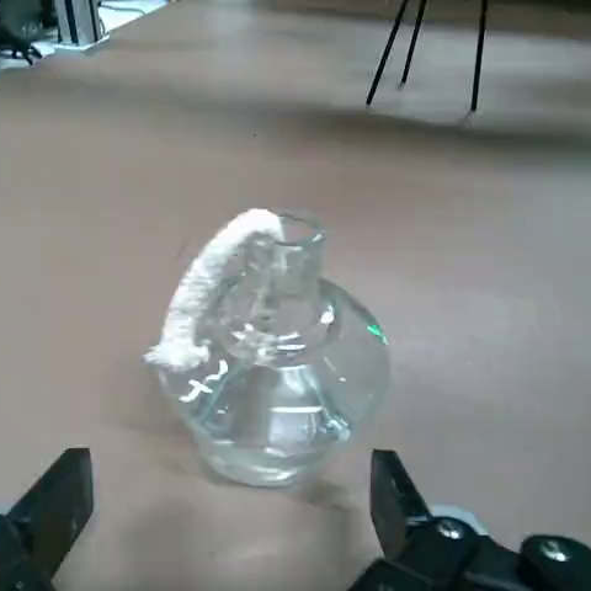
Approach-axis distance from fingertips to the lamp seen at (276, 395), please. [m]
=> Approx. 0.007 meters.
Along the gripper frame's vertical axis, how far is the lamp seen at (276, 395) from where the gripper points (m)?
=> Up 0.019 meters.
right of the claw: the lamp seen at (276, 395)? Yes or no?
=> Yes.
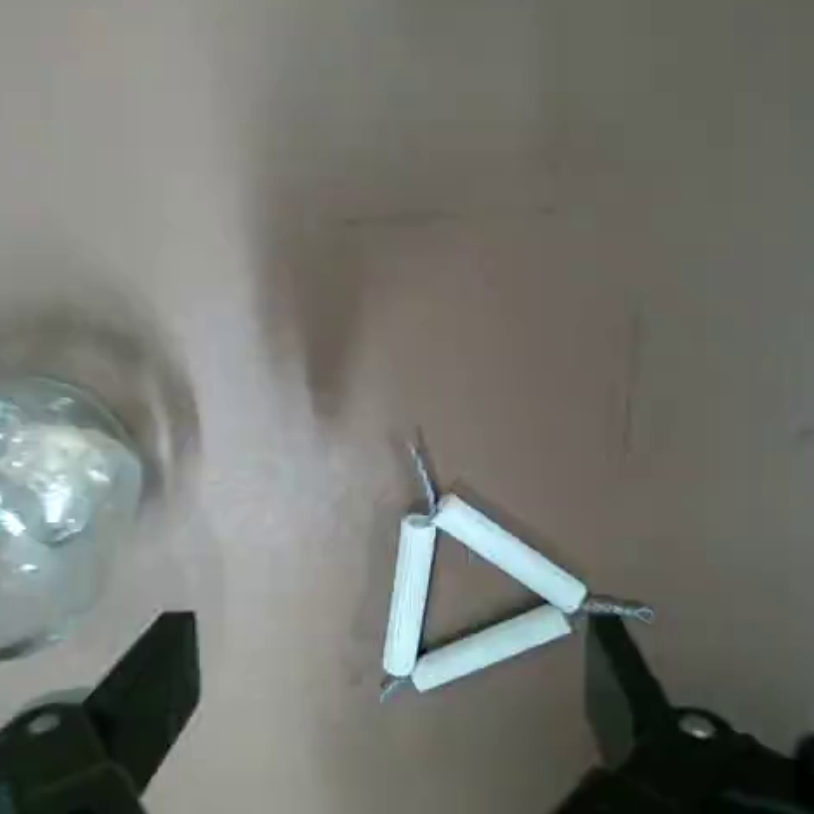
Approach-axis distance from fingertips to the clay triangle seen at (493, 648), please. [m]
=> Approx. 0.067 meters.
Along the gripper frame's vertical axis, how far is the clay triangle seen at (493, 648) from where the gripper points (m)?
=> Down 0.040 meters.
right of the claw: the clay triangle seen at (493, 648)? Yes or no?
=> Yes.
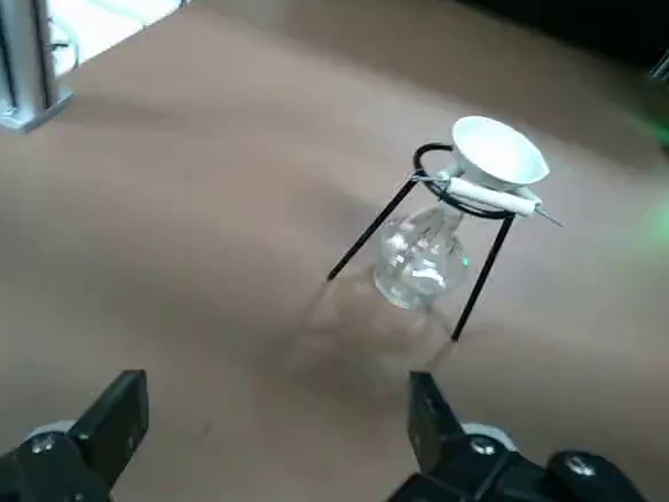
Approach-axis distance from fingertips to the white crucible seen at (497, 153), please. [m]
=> Approx. 0.144 meters.
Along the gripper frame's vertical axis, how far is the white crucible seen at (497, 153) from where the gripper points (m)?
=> Up 0.085 meters.
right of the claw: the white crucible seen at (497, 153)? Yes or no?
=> Yes.
